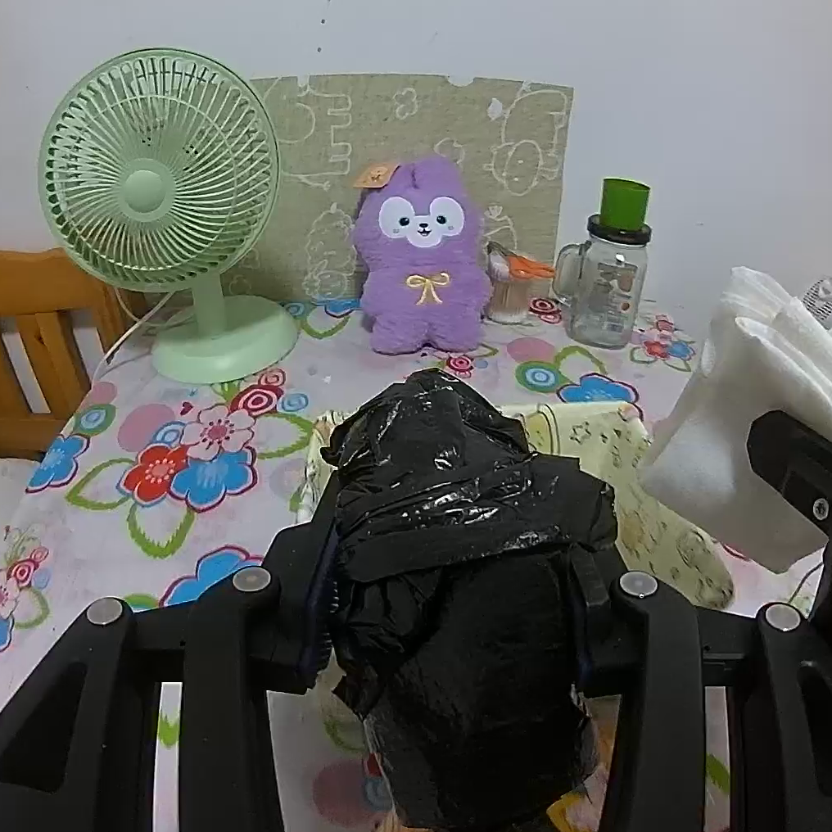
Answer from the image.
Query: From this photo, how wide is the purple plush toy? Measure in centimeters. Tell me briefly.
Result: Maybe 13.8 cm.
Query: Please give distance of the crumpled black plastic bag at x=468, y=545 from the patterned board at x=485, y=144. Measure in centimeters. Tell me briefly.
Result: My estimate is 56.0 cm.
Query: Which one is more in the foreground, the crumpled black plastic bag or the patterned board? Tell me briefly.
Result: That would be the crumpled black plastic bag.
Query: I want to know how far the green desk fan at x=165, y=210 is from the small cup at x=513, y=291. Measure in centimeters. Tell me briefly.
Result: Best guess: 38.4 cm.
